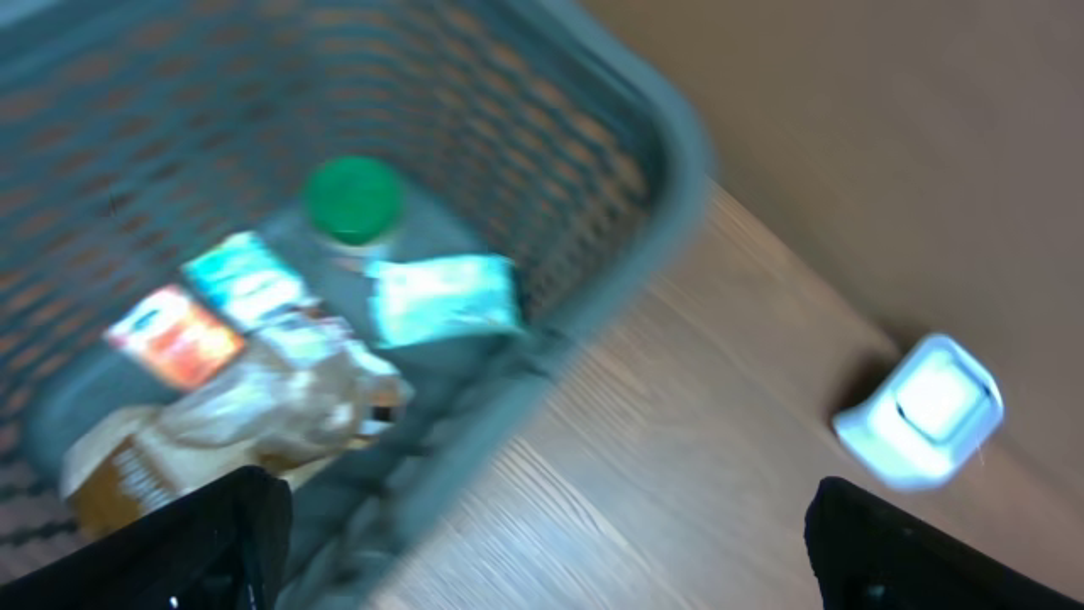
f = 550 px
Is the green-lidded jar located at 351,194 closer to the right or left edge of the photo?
Left.
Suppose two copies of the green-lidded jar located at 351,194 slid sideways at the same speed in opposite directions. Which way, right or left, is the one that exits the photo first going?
Left.
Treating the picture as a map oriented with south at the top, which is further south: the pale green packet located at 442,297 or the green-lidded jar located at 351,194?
The green-lidded jar.
